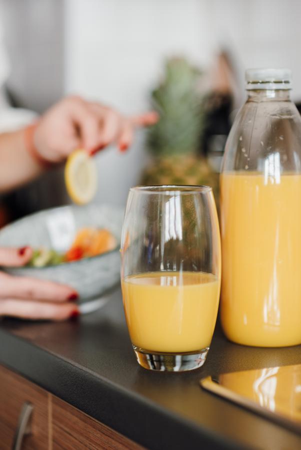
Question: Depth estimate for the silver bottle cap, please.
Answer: 64.6 cm

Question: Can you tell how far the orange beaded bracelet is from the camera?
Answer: 98.9 cm

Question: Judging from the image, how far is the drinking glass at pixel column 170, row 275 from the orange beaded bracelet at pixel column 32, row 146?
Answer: 43.1 cm

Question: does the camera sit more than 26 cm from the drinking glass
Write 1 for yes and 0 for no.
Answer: 1

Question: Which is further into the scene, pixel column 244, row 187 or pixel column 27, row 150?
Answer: Pixel column 27, row 150

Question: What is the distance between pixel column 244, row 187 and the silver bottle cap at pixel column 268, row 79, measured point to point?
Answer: 8.1 cm

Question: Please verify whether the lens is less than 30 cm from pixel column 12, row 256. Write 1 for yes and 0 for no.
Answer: 0

